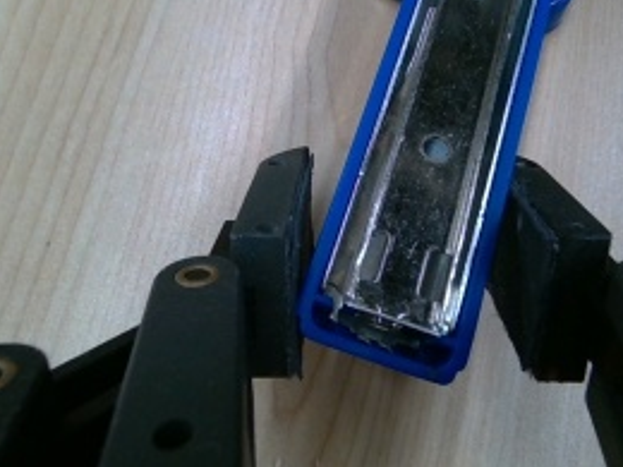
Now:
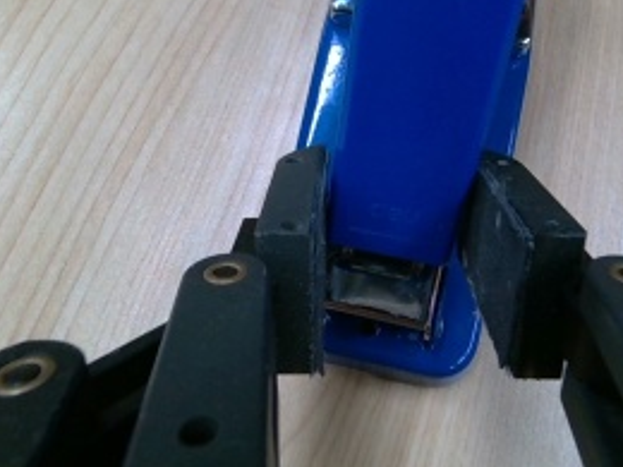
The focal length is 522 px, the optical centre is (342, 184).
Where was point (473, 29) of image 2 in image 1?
moved
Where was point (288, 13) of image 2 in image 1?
out of view
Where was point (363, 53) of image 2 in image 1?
moved
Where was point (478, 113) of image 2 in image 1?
moved
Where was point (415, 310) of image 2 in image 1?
moved
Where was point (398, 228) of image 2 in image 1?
moved
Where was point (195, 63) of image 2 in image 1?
out of view
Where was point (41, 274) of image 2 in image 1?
out of view
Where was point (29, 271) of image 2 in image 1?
out of view
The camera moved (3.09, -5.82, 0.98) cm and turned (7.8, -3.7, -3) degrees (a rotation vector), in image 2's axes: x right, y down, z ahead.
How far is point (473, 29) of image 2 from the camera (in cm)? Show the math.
Match in image 1: it moved, so can't triangulate
Estimated depth ≈ 7.5 cm
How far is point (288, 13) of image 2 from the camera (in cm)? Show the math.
Match in image 1: out of view, so can't triangulate
Estimated depth ≈ 15.8 cm
